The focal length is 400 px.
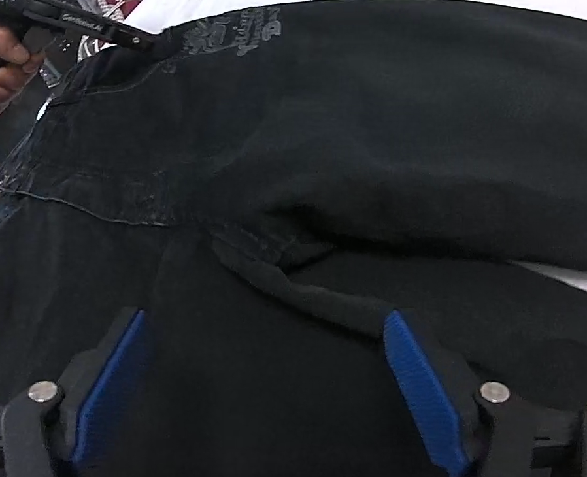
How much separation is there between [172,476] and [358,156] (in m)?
0.168

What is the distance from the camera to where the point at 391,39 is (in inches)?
9.37

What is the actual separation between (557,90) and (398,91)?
0.097 m

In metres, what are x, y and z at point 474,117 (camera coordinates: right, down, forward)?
(0.095, -0.061, 0.189)

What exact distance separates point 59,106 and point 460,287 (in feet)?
1.138

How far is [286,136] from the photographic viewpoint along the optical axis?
0.209m

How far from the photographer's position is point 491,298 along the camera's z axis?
0.151 metres

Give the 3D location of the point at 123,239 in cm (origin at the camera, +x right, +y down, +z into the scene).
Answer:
(-9.8, 0.2, 21.9)

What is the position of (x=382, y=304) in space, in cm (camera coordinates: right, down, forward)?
(3.6, 2.7, 16.0)

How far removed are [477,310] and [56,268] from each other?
0.760 ft

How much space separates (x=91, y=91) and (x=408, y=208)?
28.8 centimetres

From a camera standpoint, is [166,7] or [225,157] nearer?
[225,157]

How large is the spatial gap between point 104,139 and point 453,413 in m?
0.285

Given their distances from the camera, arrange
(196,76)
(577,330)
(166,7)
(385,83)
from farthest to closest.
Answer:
(166,7)
(196,76)
(385,83)
(577,330)

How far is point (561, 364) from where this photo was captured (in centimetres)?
12.9

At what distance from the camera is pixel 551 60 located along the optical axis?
0.192 meters

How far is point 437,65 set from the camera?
0.713 ft

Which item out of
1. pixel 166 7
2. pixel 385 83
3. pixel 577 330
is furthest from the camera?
pixel 166 7

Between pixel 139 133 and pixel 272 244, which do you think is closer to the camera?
pixel 272 244

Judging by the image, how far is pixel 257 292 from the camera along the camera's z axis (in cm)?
18.1

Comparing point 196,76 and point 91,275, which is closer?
point 91,275

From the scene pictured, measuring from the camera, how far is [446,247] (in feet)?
0.538

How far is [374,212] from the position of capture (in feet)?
0.573
